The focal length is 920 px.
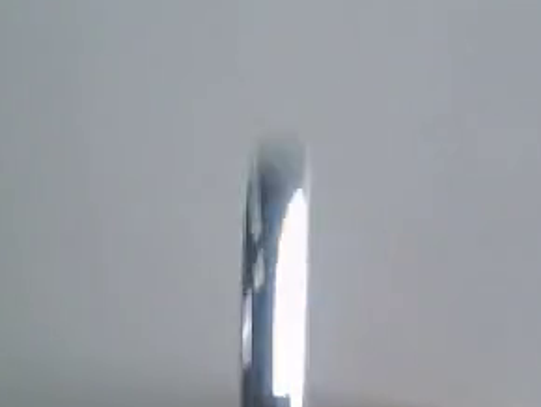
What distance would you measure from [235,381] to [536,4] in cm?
20.3

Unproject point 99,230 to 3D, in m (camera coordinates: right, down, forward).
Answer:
(-0.078, 0.013, 0.428)

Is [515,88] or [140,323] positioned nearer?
[515,88]

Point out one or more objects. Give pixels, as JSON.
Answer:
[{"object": "steel table knife", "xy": [275, 376]}]

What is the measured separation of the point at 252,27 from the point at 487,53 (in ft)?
0.315

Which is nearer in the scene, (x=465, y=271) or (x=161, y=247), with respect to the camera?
(x=465, y=271)

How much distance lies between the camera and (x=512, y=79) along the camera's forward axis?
29.5 cm

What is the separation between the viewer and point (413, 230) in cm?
32.8

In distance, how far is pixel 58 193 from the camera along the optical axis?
0.439m

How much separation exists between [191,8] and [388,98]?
94 mm

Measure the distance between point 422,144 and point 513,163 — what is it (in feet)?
0.111

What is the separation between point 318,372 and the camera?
1.207ft

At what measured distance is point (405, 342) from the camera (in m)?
0.340

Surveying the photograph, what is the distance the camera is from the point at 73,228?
0.438 metres

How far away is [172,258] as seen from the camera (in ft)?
1.324

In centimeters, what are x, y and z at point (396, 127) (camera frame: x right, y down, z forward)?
(4.5, -2.7, 32.4)

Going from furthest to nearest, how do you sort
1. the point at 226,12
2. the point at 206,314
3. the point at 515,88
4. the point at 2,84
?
1. the point at 2,84
2. the point at 206,314
3. the point at 226,12
4. the point at 515,88

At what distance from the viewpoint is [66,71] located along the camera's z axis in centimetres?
41.8
